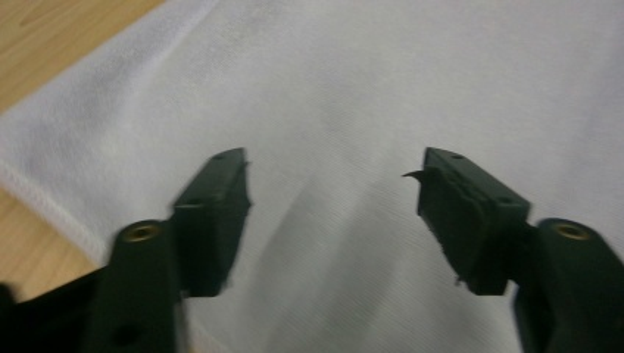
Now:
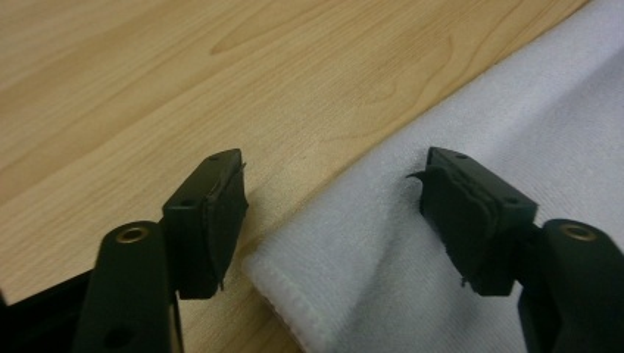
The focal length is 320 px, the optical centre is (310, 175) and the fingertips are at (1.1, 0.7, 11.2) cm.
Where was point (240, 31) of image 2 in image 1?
[41, 7]
